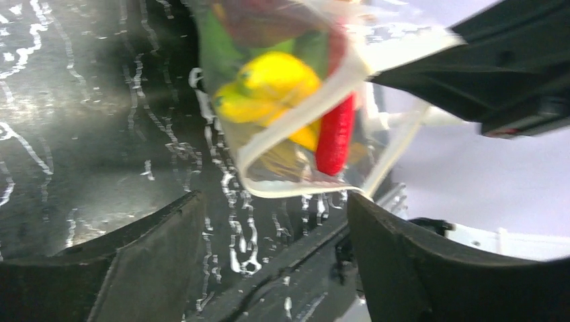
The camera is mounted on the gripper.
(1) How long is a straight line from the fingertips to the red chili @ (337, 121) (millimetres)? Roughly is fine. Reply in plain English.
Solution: Estimated at 139 mm.
